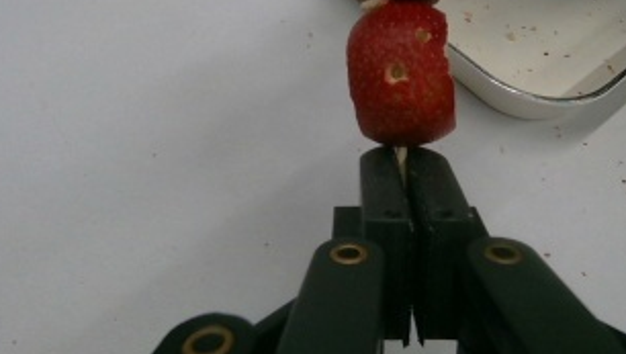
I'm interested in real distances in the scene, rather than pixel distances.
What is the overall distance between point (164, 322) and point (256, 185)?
0.048m

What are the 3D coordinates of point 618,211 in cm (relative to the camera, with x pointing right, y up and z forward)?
(10.0, -1.2, 13.7)

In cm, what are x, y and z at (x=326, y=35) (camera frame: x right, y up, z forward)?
(0.6, 5.9, 18.2)

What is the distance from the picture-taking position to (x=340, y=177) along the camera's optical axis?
5.80 inches

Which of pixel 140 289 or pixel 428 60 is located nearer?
pixel 428 60

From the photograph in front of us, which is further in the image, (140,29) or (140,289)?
(140,29)

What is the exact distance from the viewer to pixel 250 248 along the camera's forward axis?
13.6 centimetres

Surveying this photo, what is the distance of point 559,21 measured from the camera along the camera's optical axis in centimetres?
17.9

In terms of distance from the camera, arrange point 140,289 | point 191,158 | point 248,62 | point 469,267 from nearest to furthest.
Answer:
point 469,267, point 140,289, point 191,158, point 248,62

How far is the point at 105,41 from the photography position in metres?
0.183

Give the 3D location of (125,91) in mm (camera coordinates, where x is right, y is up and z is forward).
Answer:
(-69, 32, 170)

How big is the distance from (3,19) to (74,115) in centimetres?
6.7

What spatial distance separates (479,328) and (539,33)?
0.503ft

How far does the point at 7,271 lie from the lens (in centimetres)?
13.6

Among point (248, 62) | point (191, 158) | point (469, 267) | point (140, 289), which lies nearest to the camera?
point (469, 267)

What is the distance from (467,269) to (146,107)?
13.5 centimetres

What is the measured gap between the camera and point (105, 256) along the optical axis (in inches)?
5.39

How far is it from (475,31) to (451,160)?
6.5 cm

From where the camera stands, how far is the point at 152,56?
179 millimetres

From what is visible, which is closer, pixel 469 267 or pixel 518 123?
pixel 469 267

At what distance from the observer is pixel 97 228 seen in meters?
0.142

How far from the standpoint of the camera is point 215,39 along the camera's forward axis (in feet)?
0.598

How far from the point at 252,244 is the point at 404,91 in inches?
2.90
